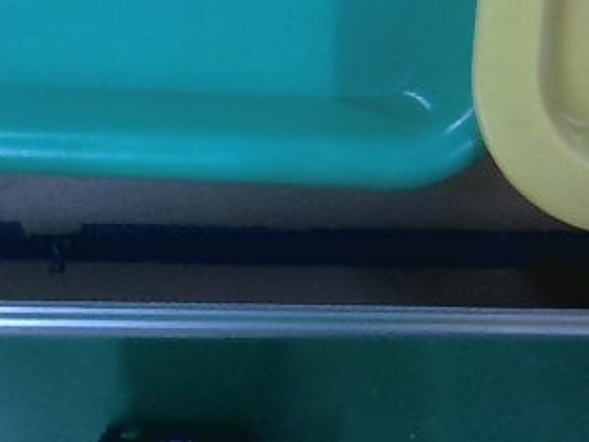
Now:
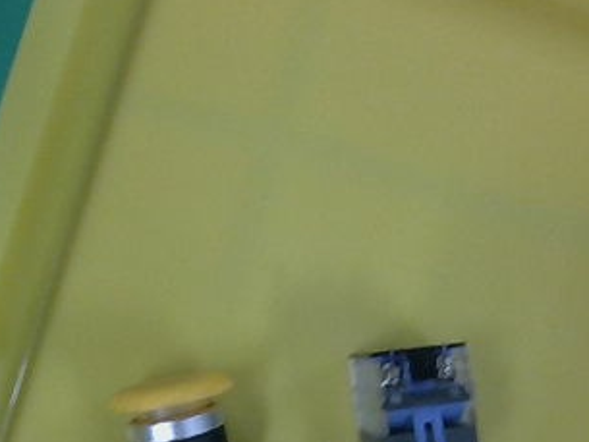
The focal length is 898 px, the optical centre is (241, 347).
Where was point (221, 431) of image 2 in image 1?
out of view
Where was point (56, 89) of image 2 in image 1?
out of view
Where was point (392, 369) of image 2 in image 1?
out of view
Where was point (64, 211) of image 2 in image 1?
out of view
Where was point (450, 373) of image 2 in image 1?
out of view
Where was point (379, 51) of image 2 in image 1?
out of view
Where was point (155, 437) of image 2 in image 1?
out of view
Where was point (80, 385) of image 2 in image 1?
out of view
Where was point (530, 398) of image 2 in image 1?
out of view
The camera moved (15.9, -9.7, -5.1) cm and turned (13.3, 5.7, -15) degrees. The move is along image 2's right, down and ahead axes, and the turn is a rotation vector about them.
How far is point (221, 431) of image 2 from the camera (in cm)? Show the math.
In image 1: out of view, so can't triangulate
Estimated depth ≈ 26.4 cm
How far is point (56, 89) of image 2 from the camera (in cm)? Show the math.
In image 1: out of view, so can't triangulate
Estimated depth ≈ 26.0 cm
